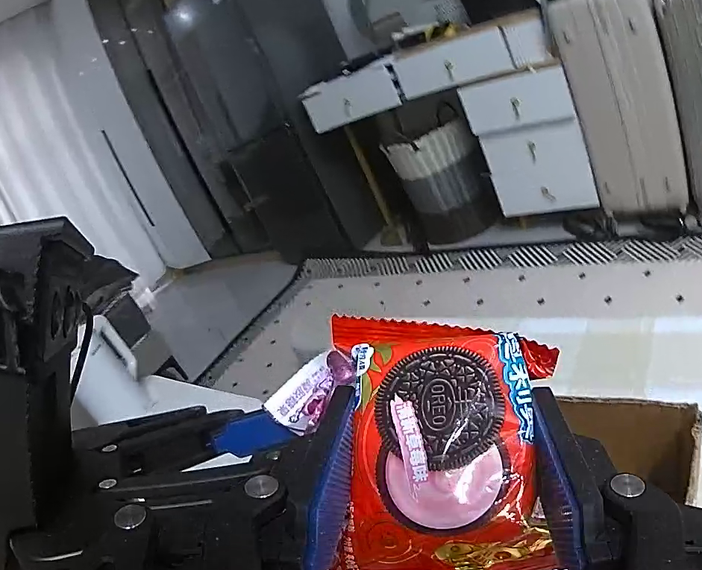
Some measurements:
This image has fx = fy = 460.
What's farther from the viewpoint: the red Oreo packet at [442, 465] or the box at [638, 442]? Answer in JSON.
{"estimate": "box"}
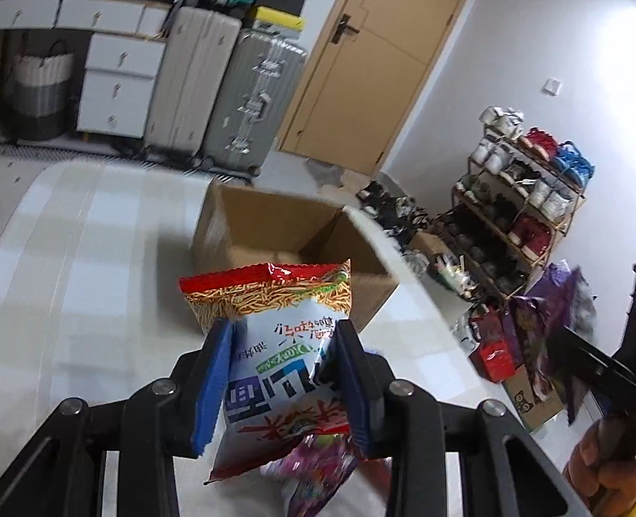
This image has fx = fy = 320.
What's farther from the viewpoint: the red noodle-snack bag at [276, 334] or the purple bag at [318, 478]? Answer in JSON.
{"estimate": "purple bag"}
